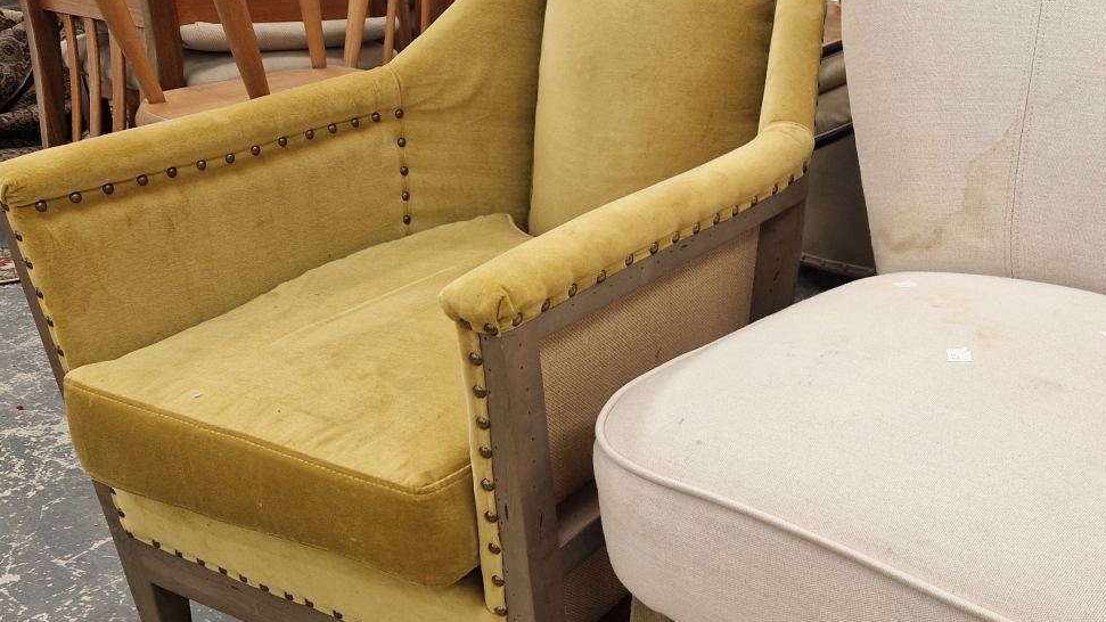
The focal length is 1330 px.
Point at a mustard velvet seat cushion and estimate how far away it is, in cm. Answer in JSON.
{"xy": [311, 409], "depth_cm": 125.5}
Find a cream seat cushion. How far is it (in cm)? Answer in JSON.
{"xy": [1000, 525], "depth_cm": 96.6}
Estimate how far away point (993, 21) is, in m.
1.317
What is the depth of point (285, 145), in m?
1.516
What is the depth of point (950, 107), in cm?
135.5
